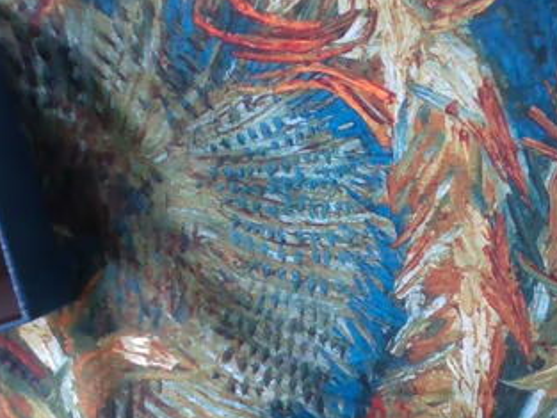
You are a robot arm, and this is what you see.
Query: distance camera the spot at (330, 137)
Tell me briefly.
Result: Maybe 42.4 cm.
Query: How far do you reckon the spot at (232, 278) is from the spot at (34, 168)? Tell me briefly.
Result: The distance is about 11.8 cm.
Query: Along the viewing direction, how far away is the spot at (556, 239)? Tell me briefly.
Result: It's roughly 42.2 cm from the lens.
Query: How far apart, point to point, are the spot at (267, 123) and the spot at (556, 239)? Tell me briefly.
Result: Around 16.5 cm.
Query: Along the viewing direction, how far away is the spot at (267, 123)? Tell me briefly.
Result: Roughly 42.5 cm.
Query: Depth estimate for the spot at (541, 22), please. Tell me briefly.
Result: I'd say 42.2 cm.
